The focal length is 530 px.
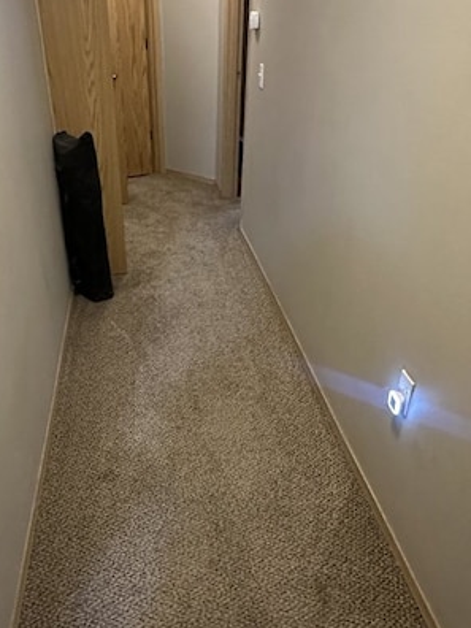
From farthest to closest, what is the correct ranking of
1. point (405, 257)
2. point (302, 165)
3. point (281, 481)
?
point (302, 165) > point (281, 481) > point (405, 257)

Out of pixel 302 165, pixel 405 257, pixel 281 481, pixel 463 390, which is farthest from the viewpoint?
pixel 302 165

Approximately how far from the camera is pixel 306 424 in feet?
6.68

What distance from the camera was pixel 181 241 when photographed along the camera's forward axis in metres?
3.48

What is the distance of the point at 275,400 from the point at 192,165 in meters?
2.92

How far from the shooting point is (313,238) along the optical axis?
2.19 meters

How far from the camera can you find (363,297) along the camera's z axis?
1.74 m

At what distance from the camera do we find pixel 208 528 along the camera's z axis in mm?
1595

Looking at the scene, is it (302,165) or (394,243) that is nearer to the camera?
(394,243)

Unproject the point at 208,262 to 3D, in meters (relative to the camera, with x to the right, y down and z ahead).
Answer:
(-0.17, -0.30, 3.23)

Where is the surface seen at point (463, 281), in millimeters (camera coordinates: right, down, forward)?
(501, -68, 1195)

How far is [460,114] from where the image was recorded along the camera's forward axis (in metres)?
1.18

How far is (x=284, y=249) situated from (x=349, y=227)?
81 centimetres

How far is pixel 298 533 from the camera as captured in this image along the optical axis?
1.60 meters

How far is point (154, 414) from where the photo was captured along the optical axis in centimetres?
204

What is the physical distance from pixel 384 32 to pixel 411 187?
0.45 metres

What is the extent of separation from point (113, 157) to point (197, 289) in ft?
2.69

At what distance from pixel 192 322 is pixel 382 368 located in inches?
48.4

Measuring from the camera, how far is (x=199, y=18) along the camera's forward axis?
13.1 feet

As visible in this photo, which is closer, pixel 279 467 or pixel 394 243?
pixel 394 243

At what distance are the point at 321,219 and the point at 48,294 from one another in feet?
3.69

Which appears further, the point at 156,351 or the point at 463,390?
the point at 156,351

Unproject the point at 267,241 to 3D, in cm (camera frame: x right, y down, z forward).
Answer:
(17, -39, 295)
